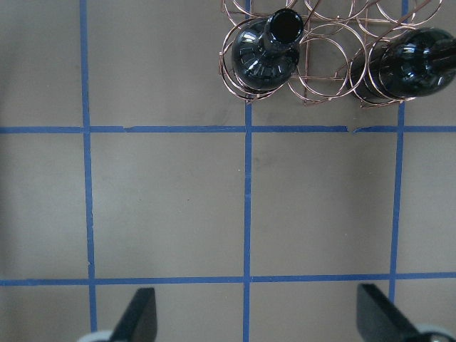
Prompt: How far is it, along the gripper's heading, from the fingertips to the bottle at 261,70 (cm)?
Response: 18.4cm

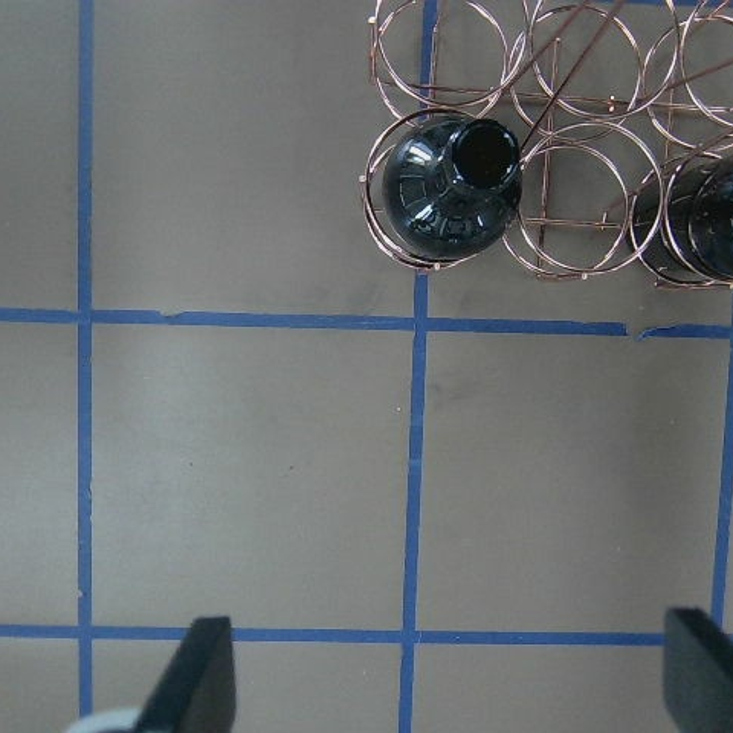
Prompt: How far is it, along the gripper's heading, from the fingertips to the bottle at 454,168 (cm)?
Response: 11.3cm

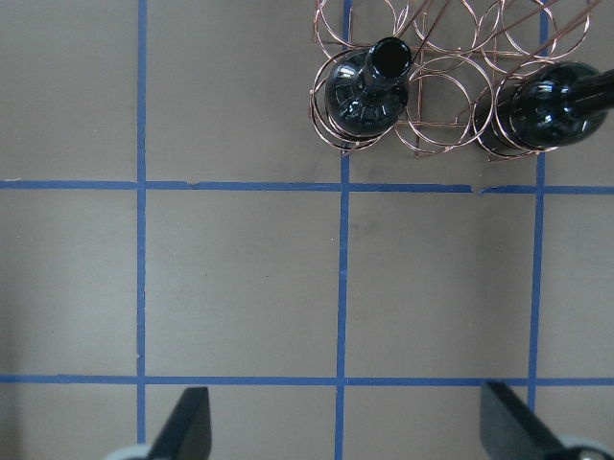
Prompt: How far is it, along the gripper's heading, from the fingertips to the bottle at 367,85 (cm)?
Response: 17.3cm

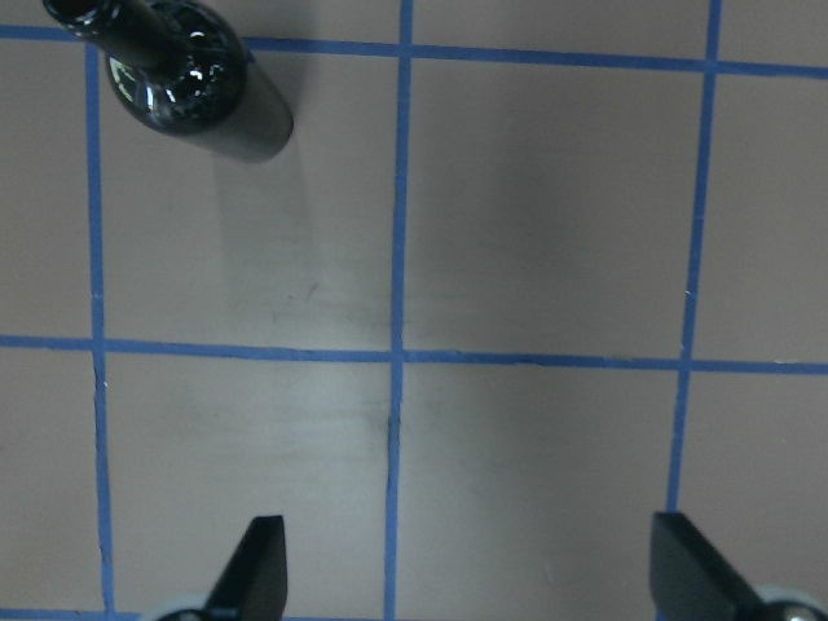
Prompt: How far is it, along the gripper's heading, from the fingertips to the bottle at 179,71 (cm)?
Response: 14.4cm

